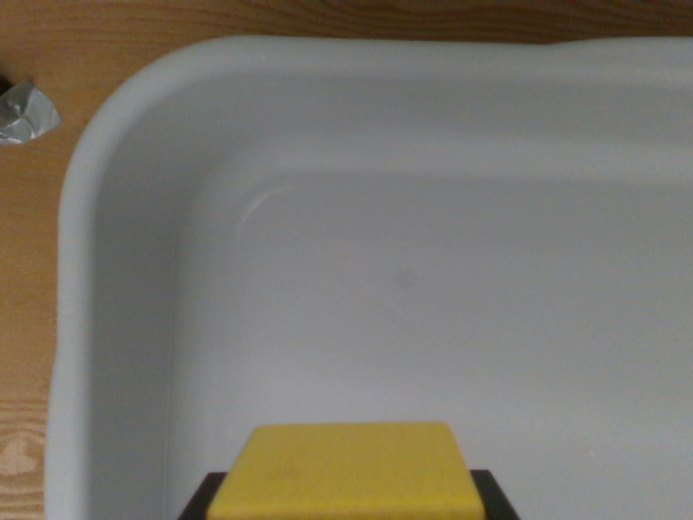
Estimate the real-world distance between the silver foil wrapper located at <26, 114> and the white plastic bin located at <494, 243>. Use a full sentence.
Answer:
As the crow flies, the silver foil wrapper located at <26, 114> to the white plastic bin located at <494, 243> is 316 mm.
